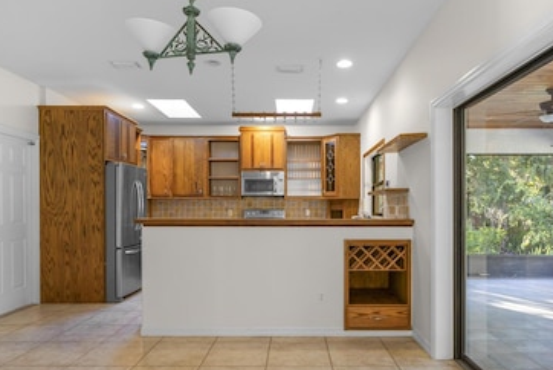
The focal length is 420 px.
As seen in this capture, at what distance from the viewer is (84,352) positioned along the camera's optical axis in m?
3.53

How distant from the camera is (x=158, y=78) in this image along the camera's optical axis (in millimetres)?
5259

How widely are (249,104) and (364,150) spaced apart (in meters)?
2.01

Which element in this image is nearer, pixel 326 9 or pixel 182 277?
pixel 326 9

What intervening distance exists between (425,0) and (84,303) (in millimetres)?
5049

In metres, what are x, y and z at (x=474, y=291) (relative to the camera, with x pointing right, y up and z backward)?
(1.48, -0.79, -2.93)

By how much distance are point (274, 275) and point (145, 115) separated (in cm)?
427

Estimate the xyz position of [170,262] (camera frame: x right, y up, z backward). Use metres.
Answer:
(-0.99, -0.75, -4.01)

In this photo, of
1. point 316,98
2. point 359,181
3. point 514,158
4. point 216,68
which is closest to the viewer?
point 514,158

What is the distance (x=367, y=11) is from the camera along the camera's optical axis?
3.34 m

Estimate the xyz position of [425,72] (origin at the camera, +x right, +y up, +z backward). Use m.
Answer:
(1.29, 0.95, -3.54)

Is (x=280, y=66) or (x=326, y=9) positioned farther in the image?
(x=280, y=66)

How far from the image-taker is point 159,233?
4.04m

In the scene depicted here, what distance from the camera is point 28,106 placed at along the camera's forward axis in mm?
5396

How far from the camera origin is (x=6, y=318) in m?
4.72

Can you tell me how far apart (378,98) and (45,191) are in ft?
14.6

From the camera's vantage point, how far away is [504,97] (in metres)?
2.59

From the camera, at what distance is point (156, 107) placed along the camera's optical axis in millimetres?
6583

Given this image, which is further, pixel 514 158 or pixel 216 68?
pixel 216 68

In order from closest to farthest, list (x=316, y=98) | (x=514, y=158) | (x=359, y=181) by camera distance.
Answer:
(x=514, y=158)
(x=316, y=98)
(x=359, y=181)

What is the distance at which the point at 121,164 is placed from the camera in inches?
220

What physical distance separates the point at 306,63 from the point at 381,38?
3.05 feet

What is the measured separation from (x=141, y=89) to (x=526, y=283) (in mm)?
4999
